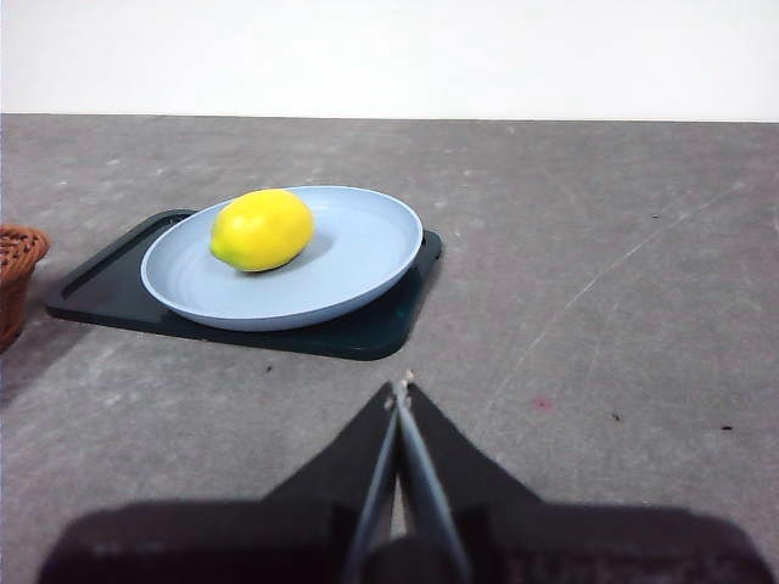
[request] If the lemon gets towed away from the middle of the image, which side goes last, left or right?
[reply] right
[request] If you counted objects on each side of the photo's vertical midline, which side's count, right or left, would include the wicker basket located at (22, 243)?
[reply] left
